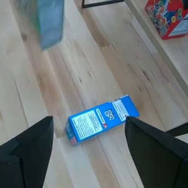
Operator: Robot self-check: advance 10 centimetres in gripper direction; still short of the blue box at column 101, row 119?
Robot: yep
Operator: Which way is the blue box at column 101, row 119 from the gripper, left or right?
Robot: right
